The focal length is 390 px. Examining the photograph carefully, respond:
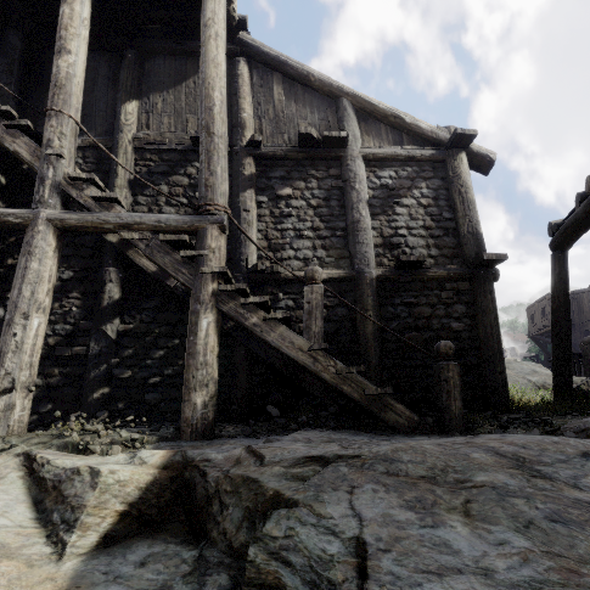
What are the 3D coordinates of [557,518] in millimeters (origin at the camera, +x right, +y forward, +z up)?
(1639, 2185, -1393)

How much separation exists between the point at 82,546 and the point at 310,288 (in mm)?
3803

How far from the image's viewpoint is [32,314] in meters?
5.44

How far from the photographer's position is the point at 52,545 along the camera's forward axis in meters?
2.90

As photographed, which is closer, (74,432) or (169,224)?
(74,432)

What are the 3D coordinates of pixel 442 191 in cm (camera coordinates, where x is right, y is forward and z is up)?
(331, 864, 228)

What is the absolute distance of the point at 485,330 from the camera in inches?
295

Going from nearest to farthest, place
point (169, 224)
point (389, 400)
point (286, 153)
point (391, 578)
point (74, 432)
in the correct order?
point (391, 578)
point (74, 432)
point (389, 400)
point (169, 224)
point (286, 153)

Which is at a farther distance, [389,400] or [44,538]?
[389,400]

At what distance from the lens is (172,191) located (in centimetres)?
860

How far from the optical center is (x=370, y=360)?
725cm

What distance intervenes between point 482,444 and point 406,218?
239 inches

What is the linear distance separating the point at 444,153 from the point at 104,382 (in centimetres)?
848

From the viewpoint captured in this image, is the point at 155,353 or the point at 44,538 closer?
the point at 44,538

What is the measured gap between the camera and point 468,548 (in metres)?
2.10

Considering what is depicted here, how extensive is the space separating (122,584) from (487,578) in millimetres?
2443

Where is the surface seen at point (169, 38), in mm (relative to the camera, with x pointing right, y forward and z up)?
(-2809, 9758, 5838)

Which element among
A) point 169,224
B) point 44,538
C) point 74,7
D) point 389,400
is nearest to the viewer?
point 44,538

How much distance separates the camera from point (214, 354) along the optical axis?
5331mm

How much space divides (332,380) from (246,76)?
25.0 feet

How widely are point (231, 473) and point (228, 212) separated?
389 centimetres

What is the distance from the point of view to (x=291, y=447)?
12.5 feet

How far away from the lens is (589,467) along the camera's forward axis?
8.54 ft
